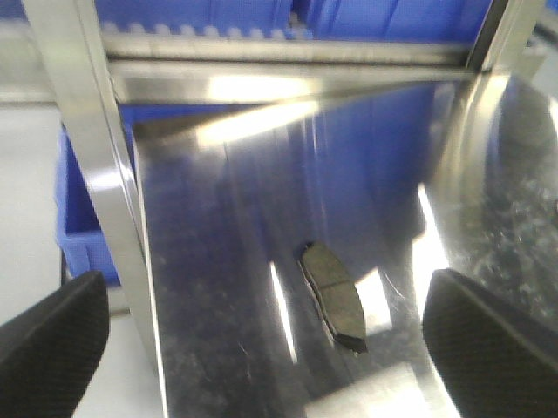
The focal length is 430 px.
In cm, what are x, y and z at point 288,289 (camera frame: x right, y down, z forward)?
(1.7, 9.1, 39.2)

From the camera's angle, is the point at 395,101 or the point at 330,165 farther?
the point at 395,101

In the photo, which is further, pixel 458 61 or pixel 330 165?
pixel 458 61

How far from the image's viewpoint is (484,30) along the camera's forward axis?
68.6 centimetres

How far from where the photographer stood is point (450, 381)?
108mm

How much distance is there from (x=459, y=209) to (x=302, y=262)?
0.198 m

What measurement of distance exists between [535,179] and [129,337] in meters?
0.887

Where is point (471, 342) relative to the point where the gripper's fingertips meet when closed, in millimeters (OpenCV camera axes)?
(45, 4, -23)

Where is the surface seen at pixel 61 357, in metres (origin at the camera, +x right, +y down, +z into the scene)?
(-0.045, 0.036, 0.093)

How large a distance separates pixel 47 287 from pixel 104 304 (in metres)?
1.110

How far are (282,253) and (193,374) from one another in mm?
138

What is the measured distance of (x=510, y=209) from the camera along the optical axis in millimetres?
484

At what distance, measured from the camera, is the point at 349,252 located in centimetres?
42.6

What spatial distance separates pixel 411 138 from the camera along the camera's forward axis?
1.880 feet

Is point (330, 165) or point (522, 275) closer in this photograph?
point (522, 275)

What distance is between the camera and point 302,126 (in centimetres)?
57.9

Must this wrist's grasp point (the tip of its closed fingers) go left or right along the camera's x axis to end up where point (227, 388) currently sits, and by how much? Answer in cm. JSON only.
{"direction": "left", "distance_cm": 3.2}

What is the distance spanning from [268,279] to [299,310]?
0.136 feet

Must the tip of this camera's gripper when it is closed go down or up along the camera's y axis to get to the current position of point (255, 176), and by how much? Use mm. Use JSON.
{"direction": "up", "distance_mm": 45}

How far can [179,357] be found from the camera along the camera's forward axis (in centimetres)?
34.2

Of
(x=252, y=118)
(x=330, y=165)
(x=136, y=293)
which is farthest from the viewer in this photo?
(x=136, y=293)

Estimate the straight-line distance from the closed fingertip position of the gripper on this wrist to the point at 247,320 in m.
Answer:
0.261

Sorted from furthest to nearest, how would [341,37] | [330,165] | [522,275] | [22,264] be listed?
[22,264] → [341,37] → [330,165] → [522,275]

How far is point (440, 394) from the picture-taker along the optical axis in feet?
1.090

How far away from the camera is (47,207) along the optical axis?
4.151 feet

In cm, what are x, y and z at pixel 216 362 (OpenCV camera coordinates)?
(-4.2, 13.6, 34.0)

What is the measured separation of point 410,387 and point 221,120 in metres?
0.384
